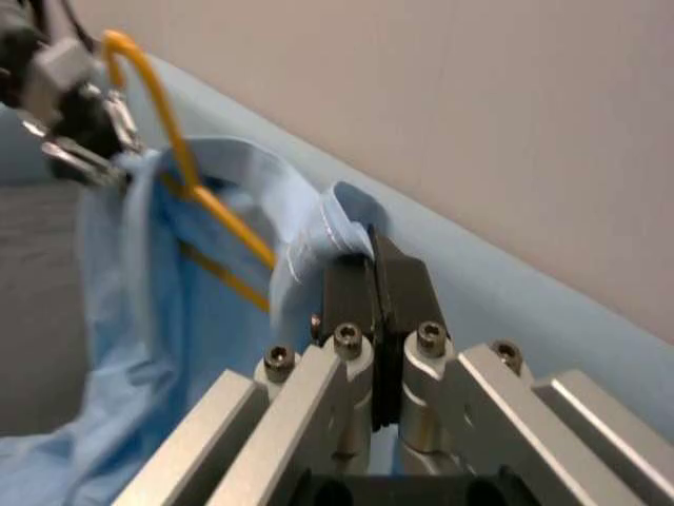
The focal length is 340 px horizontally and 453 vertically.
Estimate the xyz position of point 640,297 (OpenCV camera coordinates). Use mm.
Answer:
(446, 49, 491)

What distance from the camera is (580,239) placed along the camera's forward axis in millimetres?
528

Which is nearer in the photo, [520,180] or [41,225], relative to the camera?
[520,180]

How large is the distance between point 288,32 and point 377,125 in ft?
1.043

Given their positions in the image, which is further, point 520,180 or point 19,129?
point 19,129

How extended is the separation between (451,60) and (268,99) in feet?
1.710

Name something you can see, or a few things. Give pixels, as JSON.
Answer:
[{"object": "hanger", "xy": [201, 201]}, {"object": "shirt", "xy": [316, 237]}]

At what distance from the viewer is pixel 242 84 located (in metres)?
1.008

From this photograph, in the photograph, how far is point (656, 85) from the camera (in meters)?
0.445

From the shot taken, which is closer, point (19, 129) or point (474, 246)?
point (474, 246)

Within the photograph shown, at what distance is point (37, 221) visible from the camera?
92.0 cm

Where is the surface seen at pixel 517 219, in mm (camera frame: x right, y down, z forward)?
(315, -42, 583)

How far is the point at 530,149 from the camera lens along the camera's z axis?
1.810 feet

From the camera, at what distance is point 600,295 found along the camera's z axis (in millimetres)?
523

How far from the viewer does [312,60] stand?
32.31 inches

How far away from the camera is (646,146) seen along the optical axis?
18.14 inches

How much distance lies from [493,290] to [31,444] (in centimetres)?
69.6

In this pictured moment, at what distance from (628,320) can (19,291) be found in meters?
1.120
